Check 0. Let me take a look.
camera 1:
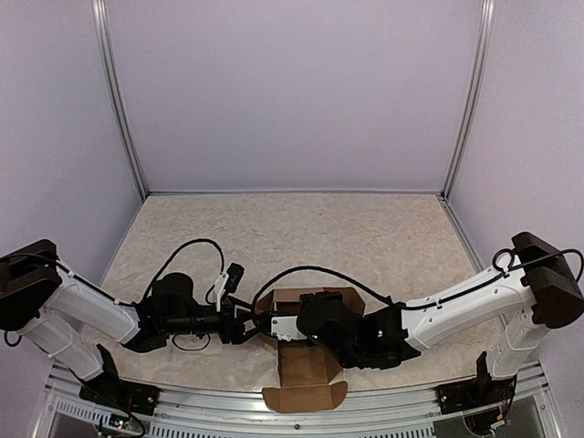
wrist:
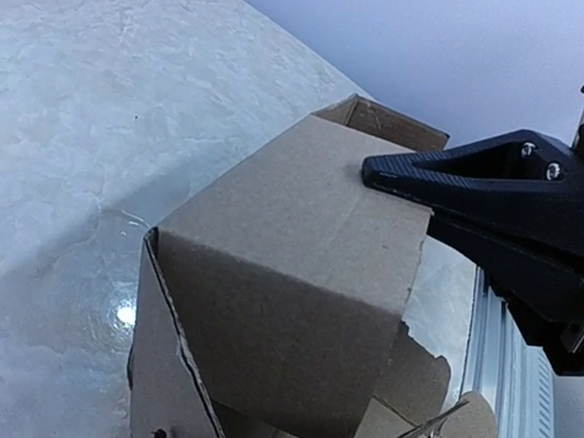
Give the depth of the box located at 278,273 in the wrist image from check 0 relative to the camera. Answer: 8.8 centimeters
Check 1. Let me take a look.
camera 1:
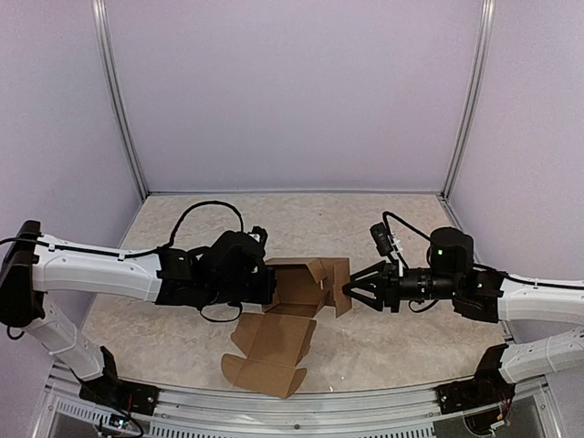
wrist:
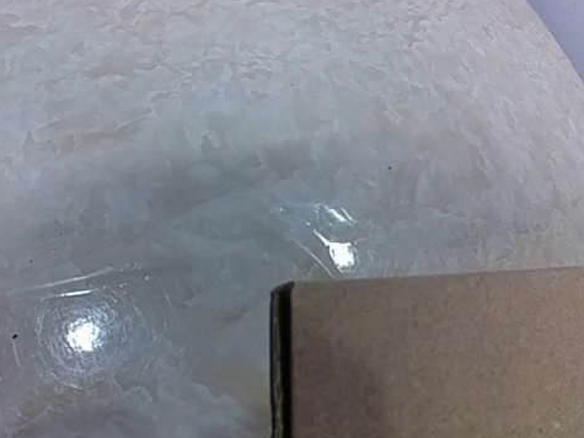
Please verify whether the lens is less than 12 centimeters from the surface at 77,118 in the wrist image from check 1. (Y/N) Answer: N
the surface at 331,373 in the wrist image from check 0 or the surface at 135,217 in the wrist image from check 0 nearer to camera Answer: The surface at 331,373 in the wrist image from check 0
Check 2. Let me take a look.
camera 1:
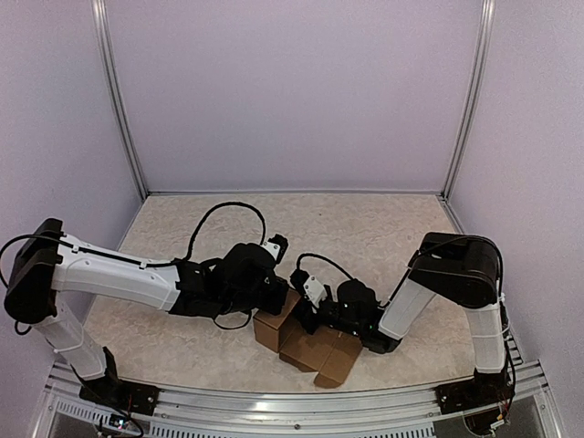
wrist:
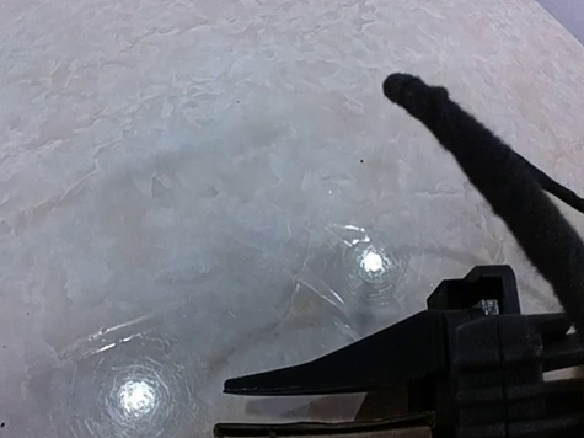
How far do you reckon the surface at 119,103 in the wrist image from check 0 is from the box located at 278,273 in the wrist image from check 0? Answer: 26.6 centimeters
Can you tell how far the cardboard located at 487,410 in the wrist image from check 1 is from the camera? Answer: 4.9 centimeters
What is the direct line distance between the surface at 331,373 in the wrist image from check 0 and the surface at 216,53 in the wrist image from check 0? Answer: 42.8 centimeters
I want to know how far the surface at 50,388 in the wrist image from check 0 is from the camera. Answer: 15.2 centimeters
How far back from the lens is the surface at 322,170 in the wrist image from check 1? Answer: 28.0 centimeters
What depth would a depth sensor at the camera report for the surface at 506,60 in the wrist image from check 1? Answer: 42.8 centimeters
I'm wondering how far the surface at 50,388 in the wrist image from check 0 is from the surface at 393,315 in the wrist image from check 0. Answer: 14.8 centimeters
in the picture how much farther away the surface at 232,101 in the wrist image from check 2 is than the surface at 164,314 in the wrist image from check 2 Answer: 7.5 centimeters
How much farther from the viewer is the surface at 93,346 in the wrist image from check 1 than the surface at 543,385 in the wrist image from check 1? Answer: 14.4 centimeters
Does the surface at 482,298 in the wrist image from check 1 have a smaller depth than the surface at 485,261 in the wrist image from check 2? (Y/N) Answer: Y
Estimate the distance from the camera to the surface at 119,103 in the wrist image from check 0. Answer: 30.1 centimeters
